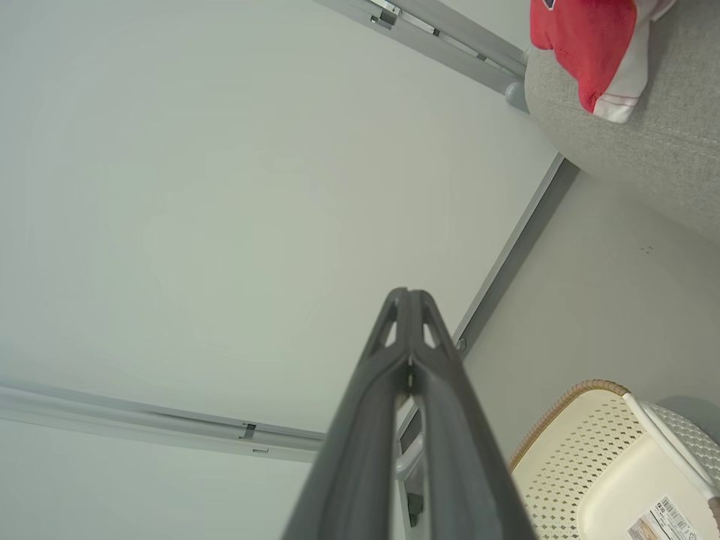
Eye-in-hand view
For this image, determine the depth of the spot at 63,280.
79.3 centimetres
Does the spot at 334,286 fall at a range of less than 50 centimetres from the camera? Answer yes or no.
No
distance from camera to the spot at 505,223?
76.3 centimetres
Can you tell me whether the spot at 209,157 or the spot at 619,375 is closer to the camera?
The spot at 619,375
